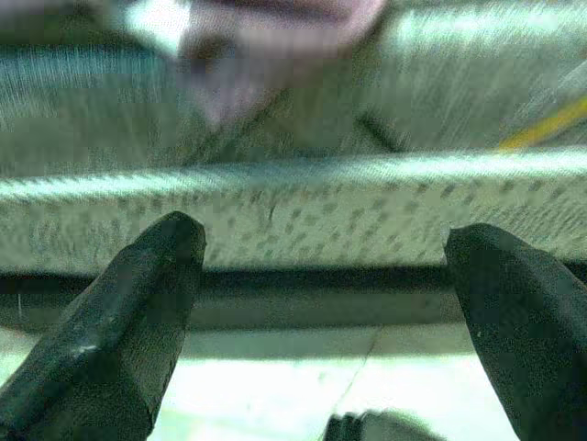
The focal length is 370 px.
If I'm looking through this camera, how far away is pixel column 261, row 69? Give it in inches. Looks like 5.2 inches.
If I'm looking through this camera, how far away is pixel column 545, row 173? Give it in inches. Looks like 6.8 inches.
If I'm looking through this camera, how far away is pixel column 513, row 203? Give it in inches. Looks like 7.6 inches.
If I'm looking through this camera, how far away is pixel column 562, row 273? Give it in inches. Looks like 2.7 inches.
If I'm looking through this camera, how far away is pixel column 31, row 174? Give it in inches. Looks like 6.6 inches.
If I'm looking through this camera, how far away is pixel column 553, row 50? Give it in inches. Looks like 5.2 inches.
